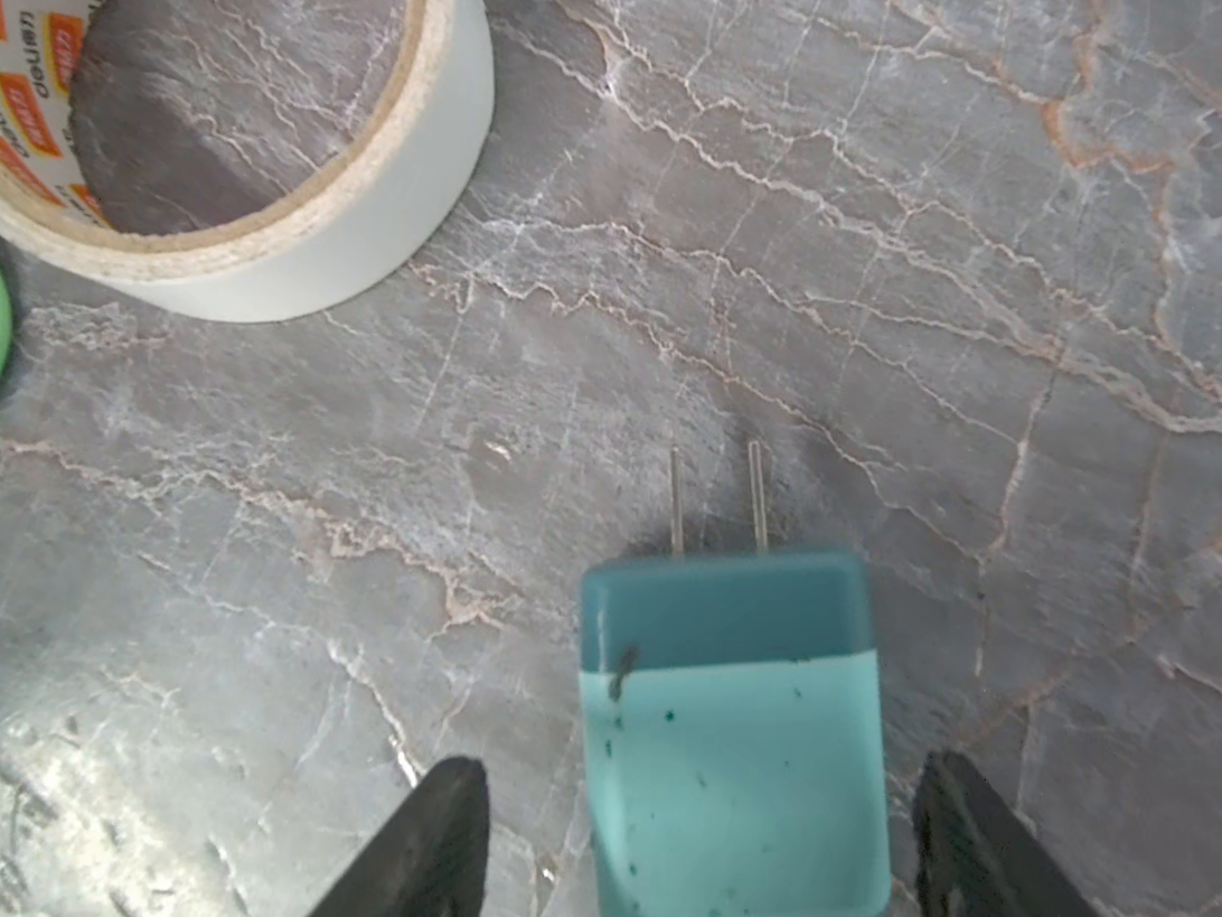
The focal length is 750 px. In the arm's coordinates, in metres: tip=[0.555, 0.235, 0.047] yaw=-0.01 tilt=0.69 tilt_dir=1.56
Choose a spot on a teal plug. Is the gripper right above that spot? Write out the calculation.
Teal plug: at (733, 765)
Where the gripper would land: (709, 801)
Error right in the image ≈ 0.003 m
Error up in the image ≈ 0.005 m
Image right, in the arm's axes = (cos(yaw), sin(yaw)) = (cos(-0.01), sin(-0.01)) = (1.000, -0.010)
Image up, in the arm's axes = (-sin(yaw), cos(yaw)) = (0.010, 1.000)
Move = error right * image right + error up * image up = 0.003 * (1.000, -0.010) + 0.005 * (0.010, 1.000) = (0.003, 0.005) m
Goal = tip + move = (0.555, 0.235) + (0.003, 0.005) = (0.558, 0.240) m
Distance to move = sqrt(0.003^2 + 0.005^2) = 0.006 m
Lined up (within 0.02 m)? 0.006 < 0.02, so yes
